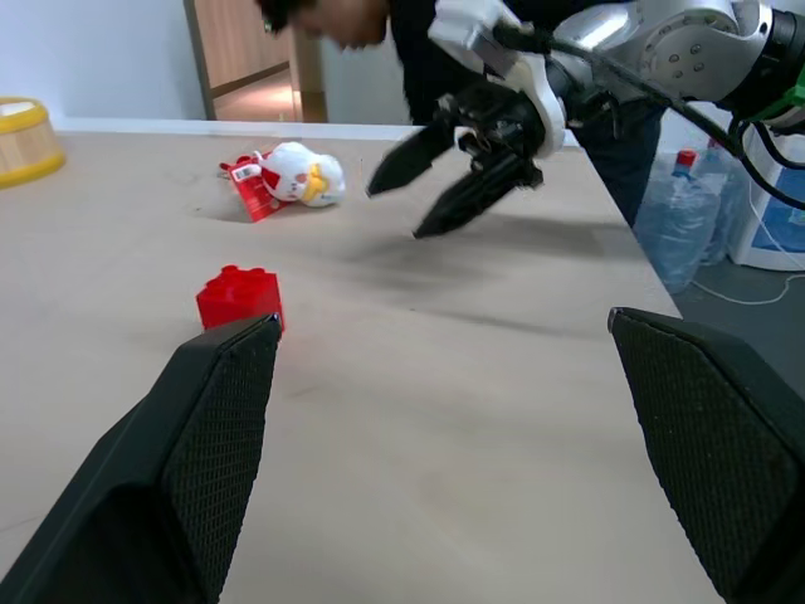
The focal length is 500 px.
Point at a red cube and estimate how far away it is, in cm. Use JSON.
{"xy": [239, 295], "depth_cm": 25.1}
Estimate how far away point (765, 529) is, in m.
0.061
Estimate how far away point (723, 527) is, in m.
0.068
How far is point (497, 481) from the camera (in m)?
0.202
